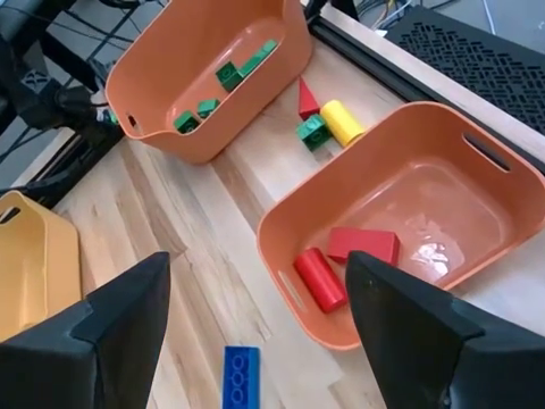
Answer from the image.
Operator: If the gripper slid straight sideways into the red block @ x=376, y=242, which side of the red block @ x=376, y=242, as the camera sees it, would not take the hit, right or left?
Robot: right
Operator: If you read the image row by row starting at the bottom edge, which of the blue block @ x=242, y=356 or the yellow block @ x=345, y=128 comes up first?
Robot: the blue block
Operator: If this photo were flipped top-to-bottom, would the blue block @ x=242, y=356 appear to the left or right of the red block @ x=376, y=242?
Robot: left
Operator: To centre the orange bin @ x=428, y=182, which direction would be productive to pan, left or right?
Robot: right
Operator: If you tore the picture into two strips with a vertical tear separating the yellow block @ x=345, y=128 from the blue block @ x=242, y=356, which strip would the blue block @ x=242, y=356 be on, the left or right strip?
Robot: left
